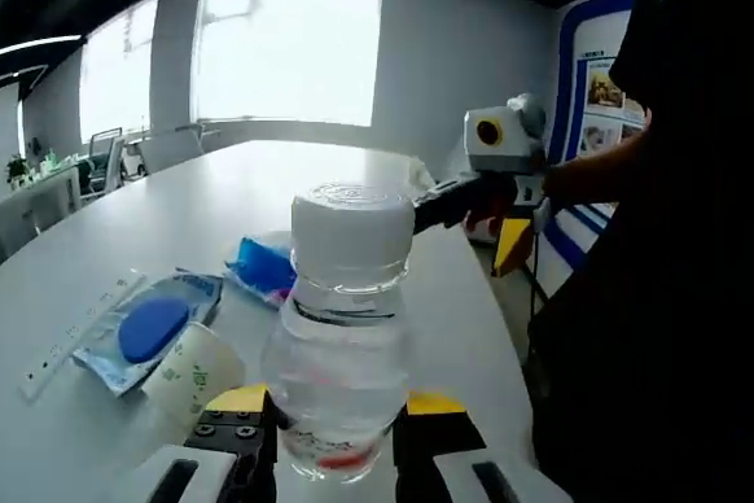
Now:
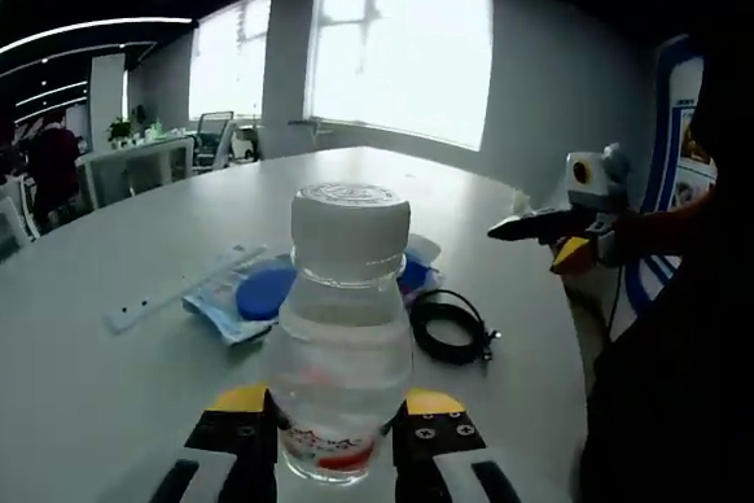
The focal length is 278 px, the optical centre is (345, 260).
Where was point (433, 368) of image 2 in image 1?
hidden
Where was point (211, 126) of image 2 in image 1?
[102, 146]
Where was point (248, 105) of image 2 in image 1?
[136, 118]
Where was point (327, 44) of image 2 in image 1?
[211, 42]
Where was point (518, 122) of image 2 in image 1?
[409, 92]
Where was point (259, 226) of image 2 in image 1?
[138, 252]
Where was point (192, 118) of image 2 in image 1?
[84, 141]
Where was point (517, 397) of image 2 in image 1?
[436, 391]
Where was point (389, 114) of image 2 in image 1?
[275, 104]
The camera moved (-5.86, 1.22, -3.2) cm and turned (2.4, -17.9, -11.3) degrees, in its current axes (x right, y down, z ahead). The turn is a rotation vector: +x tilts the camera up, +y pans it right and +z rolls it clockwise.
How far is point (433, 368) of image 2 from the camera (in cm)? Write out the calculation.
Match in image 1: hidden, so can't triangulate
Depth by eye ≈ 28.2 cm
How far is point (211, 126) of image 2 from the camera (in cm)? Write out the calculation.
Match in image 1: (102, 146)
Lens distortion: too large to triangulate
Depth by eye ≈ 268.5 cm
